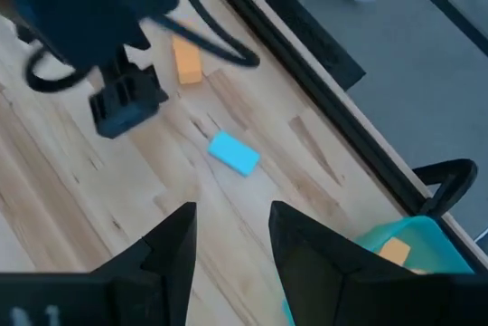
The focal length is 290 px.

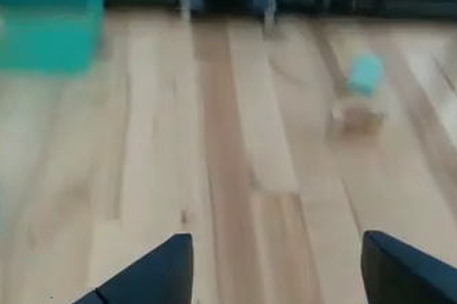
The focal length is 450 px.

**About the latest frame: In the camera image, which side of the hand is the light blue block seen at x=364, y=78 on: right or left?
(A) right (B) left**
A

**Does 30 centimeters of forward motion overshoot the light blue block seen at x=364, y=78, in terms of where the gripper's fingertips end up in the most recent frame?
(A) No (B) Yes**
A

